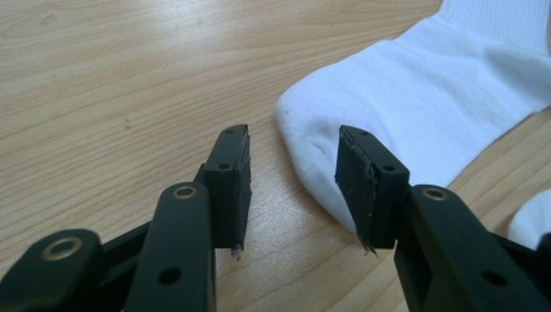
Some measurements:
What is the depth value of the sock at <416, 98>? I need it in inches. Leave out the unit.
6.0

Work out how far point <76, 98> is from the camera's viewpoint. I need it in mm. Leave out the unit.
136

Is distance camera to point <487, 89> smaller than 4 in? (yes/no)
no

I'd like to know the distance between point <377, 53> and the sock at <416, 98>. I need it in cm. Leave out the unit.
3.5

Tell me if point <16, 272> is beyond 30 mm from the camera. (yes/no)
yes

